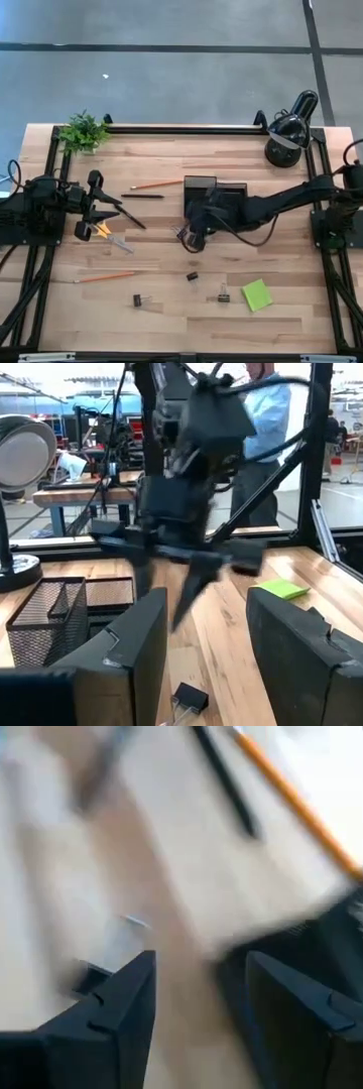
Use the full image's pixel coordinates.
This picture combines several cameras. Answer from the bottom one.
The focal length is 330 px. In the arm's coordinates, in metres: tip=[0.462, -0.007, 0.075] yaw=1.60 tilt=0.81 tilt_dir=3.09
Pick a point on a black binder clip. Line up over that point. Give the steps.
Black binder clip: at (106, 956)
Where the gripper would land: (181, 1002)
Error right in the picture ≈ -0.044 m
Error up in the picture ≈ 0.025 m
Picture right, in the arm's axes = (cos(yaw), sin(yaw)) = (cos(1.60), sin(1.60)) = (-0.029, 1.000)
Picture up, in the arm's axes = (-sin(yaw), cos(yaw)) = (-1.000, -0.029)
Move = error right × picture right + error up × picture up = -0.044 × (-0.029, 1.000) + 0.025 × (-1.000, -0.029) = (-0.024, -0.045) m
Target = tip + move = (0.462, -0.007) + (-0.024, -0.045) = (0.438, -0.052) m
Distance to move = √((-0.024)² + (-0.045)²) = 0.051 m
Already lined up (within 0.02 m)? 0.051 ≥ 0.02, so no
